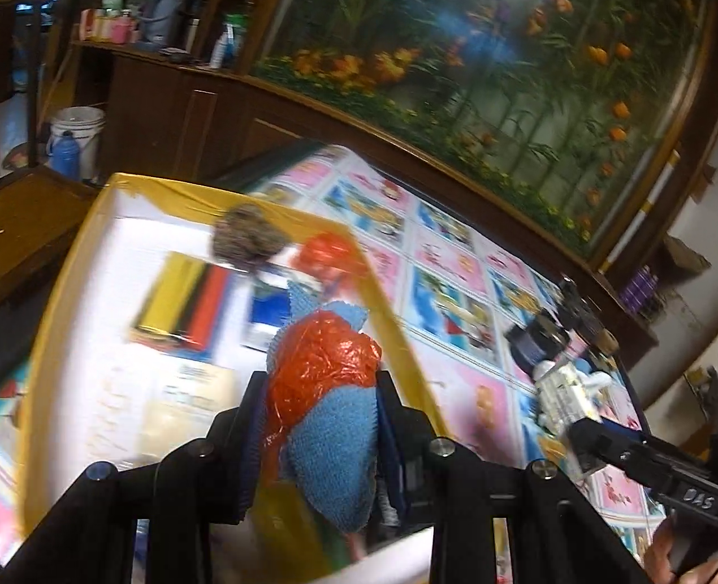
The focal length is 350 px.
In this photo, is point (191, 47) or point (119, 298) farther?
point (191, 47)

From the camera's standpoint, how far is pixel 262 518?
0.137 meters

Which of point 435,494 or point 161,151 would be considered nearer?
point 435,494

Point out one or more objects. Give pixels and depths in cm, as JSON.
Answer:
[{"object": "blue cloth", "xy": [337, 452], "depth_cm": 9.4}, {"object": "brown fuzzy ball", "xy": [247, 237], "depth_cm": 24.7}, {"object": "yellow-rimmed cardboard box", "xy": [57, 305], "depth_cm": 13.4}, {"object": "orange plastic bag", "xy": [323, 367], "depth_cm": 10.6}]

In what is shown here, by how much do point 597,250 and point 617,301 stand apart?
262 mm

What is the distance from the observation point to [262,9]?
3.462ft

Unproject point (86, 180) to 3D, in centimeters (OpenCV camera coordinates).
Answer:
(-130.8, -54.8, 123.9)

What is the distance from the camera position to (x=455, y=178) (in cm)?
131.6

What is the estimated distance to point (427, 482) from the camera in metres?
0.075

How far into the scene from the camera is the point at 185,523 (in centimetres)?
4.9

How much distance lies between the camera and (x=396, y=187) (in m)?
0.712

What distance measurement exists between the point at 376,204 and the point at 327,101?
944 millimetres

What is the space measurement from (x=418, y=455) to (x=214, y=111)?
5.192 feet

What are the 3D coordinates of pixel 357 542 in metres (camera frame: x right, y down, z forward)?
(0.003, 0.129, 0.146)

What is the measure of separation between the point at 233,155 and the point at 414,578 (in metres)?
1.593

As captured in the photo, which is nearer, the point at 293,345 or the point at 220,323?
the point at 293,345

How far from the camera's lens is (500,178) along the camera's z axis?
1365mm

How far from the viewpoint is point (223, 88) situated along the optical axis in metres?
1.209
